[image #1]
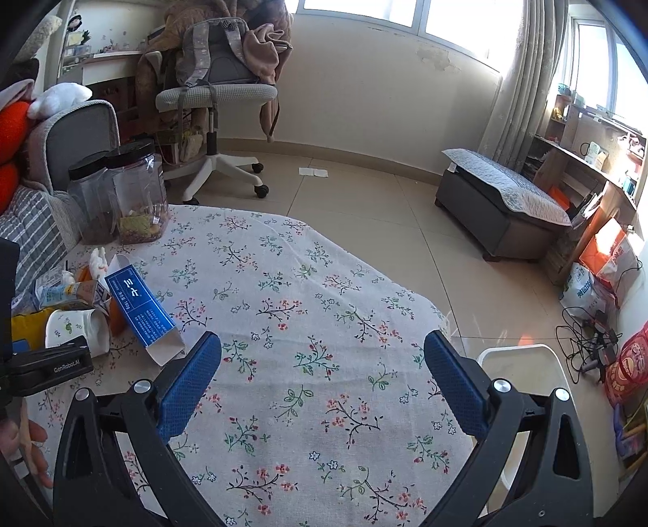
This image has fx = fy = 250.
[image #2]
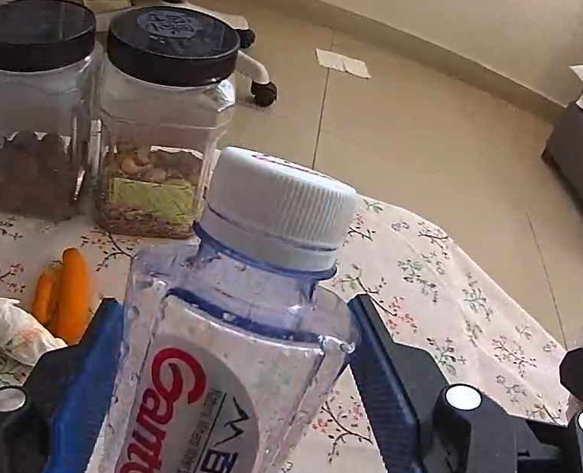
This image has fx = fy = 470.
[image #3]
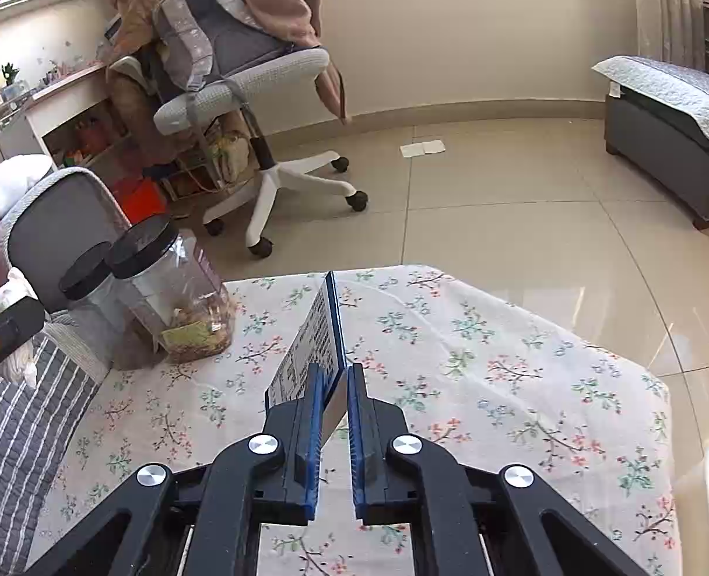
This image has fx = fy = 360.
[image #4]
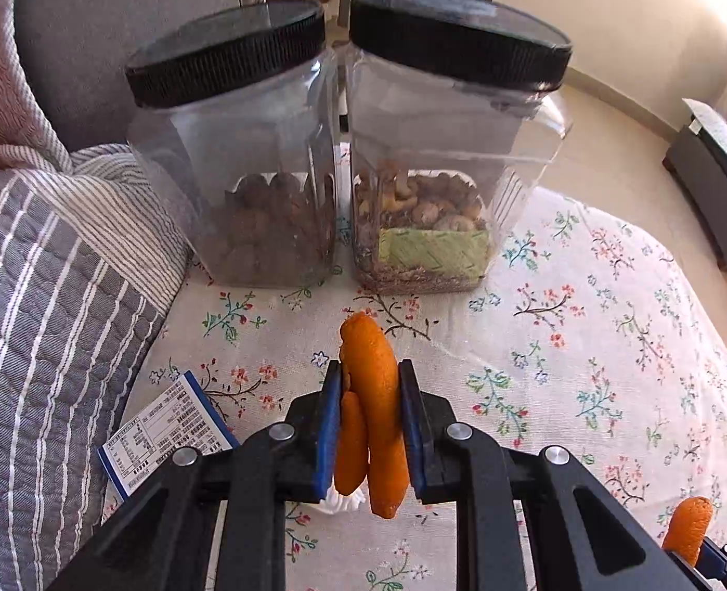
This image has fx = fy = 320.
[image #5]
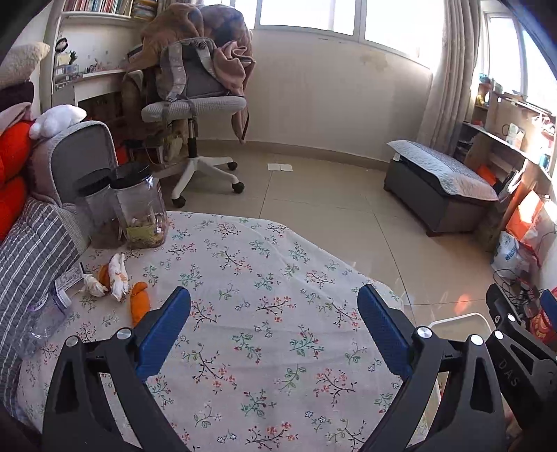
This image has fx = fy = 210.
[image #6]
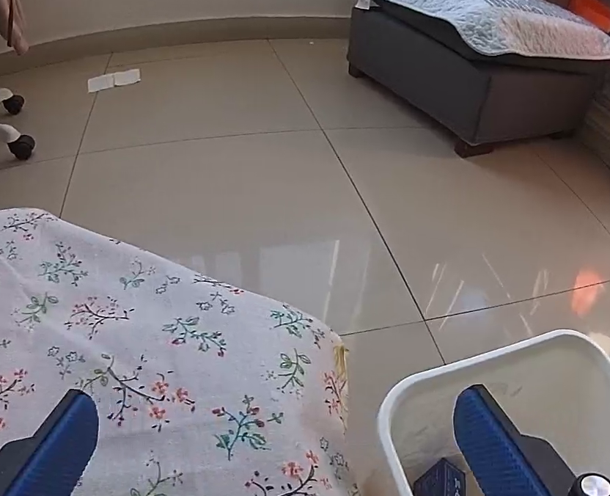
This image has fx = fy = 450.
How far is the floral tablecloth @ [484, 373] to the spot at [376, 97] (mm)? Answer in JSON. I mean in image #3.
{"answer_mm": 1526}
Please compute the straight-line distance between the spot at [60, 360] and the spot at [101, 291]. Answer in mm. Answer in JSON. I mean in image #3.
{"answer_mm": 132}
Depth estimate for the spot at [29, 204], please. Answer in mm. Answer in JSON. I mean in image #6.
{"answer_mm": 813}
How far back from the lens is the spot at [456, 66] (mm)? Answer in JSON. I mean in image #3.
{"answer_mm": 1323}
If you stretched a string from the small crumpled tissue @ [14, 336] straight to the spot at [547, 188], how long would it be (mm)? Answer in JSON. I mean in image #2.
{"answer_mm": 1404}
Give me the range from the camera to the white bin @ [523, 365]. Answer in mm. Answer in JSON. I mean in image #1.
{"answer_mm": 316}
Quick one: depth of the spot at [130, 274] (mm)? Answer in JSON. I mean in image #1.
{"answer_mm": 213}
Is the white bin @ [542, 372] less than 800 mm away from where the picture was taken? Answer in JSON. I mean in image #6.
{"answer": true}
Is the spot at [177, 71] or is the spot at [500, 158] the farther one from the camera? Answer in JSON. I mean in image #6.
{"answer": "spot at [177, 71]"}
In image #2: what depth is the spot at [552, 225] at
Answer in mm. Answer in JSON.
{"answer_mm": 1128}
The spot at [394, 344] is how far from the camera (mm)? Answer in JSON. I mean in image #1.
{"answer_mm": 271}
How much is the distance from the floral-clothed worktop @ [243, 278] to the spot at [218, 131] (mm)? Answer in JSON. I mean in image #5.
{"answer_mm": 1623}
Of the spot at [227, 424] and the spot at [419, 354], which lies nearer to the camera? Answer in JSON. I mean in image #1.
{"answer": "spot at [227, 424]"}
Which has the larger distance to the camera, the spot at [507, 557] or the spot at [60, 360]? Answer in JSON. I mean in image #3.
{"answer": "spot at [60, 360]"}
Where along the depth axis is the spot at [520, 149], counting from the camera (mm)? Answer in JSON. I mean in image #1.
{"answer_mm": 1158}
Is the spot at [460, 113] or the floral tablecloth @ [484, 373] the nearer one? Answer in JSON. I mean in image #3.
{"answer": "floral tablecloth @ [484, 373]"}
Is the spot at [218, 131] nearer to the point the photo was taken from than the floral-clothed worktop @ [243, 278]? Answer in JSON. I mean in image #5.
{"answer": false}
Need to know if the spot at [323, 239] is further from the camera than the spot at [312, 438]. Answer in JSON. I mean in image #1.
{"answer": true}
